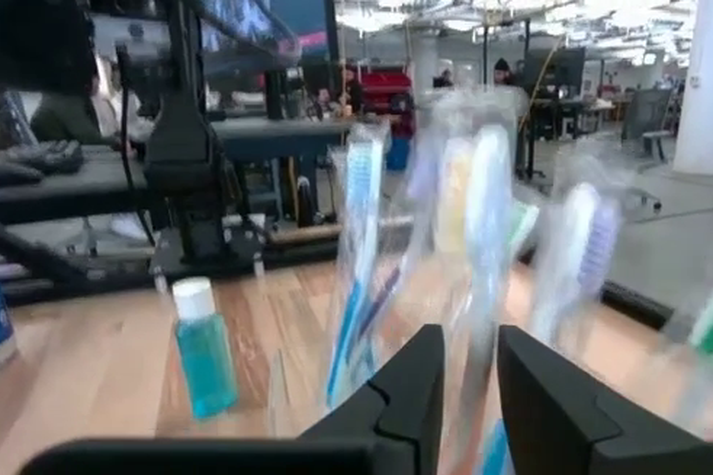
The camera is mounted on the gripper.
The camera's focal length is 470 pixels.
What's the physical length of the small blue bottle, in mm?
94 millimetres.
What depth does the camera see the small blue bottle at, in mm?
302 millimetres.
